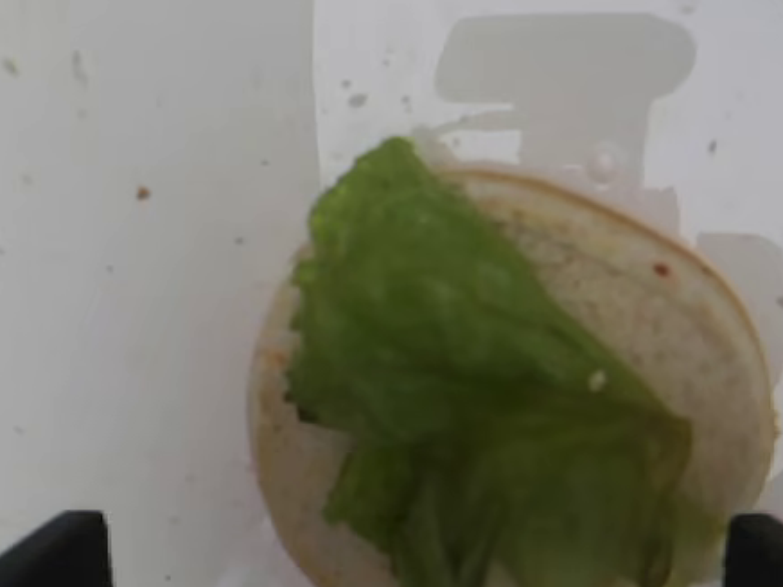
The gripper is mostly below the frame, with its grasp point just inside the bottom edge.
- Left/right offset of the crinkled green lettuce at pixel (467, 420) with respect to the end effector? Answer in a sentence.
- The side-to-side move that centers the gripper on the crinkled green lettuce at pixel (467, 420) is 0.8 cm right.
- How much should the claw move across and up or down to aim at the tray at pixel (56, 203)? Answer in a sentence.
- Aiming the tool tip at the tray at pixel (56, 203) without moving forward requires 6.6 cm left and 3.8 cm up.
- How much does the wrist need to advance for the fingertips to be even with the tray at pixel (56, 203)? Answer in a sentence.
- For the fingertips to be even with the tray at pixel (56, 203), the arm must advance 6.2 cm.
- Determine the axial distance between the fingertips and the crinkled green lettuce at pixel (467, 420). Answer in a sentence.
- For the fingertips to be even with the crinkled green lettuce at pixel (467, 420), the arm must advance 2.2 cm.
